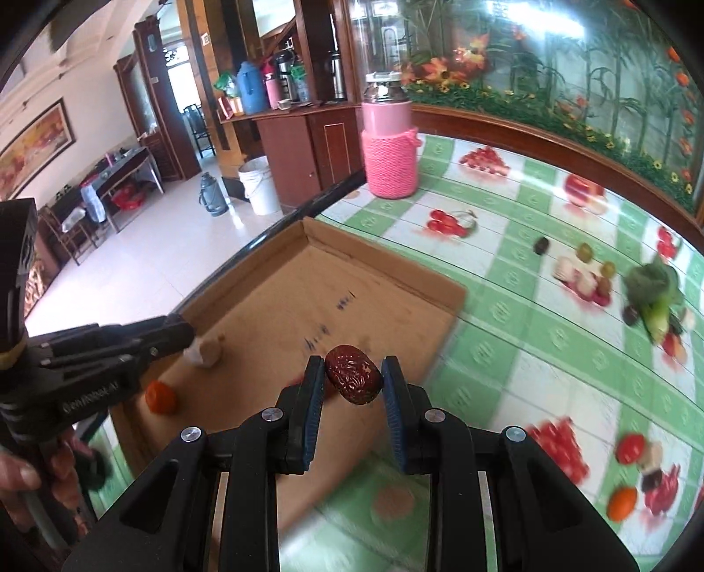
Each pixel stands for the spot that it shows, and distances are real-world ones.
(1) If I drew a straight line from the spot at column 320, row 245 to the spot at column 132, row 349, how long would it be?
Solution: Around 23.4 cm.
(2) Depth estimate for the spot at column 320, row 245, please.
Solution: 30.8 cm or so.
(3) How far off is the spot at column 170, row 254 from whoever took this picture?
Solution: It's about 171.3 cm away.
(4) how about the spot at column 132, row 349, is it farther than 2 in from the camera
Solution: yes
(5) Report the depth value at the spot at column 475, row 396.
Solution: That's 18.3 cm.
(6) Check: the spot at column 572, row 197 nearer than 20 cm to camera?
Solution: no
